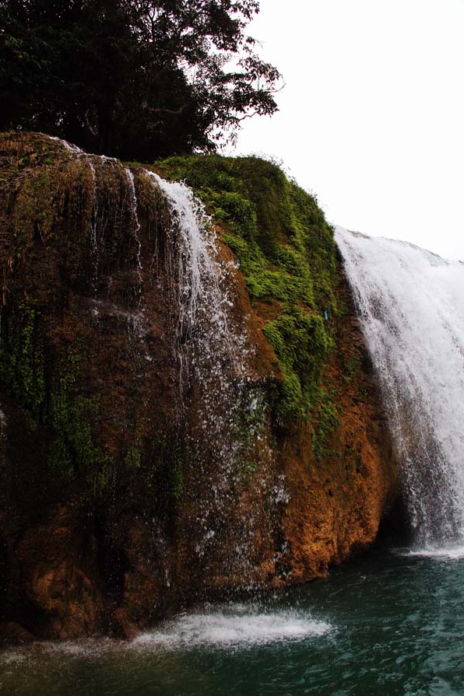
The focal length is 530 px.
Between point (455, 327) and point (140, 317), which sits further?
point (455, 327)

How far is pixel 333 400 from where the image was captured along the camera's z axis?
31.1 feet

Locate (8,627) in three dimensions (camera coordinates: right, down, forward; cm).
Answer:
(-239, 299, 568)

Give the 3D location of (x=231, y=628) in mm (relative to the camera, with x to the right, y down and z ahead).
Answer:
(-4, 3200, 6060)

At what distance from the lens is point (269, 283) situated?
9102 mm

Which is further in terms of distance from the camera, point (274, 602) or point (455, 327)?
point (455, 327)

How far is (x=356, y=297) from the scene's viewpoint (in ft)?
37.2

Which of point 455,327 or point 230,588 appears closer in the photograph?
point 230,588

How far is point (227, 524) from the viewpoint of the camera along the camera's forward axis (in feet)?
23.0

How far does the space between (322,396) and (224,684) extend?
513cm

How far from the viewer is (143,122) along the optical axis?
1488 centimetres

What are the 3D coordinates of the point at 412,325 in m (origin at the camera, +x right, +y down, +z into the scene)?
(3.98, -0.50, 11.77)

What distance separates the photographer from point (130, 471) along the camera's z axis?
6.46 meters

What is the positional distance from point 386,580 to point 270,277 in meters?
5.15

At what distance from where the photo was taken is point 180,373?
7.09 m

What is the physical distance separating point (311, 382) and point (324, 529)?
2349 millimetres

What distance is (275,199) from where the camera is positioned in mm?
10776

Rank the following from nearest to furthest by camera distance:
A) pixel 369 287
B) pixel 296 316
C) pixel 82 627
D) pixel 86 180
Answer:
pixel 82 627
pixel 86 180
pixel 296 316
pixel 369 287

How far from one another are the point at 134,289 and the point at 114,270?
0.36m

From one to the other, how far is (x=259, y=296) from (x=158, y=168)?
3.46 meters

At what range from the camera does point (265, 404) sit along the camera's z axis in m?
7.64

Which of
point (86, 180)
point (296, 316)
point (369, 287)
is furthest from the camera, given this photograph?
point (369, 287)

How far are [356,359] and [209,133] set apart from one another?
410 inches
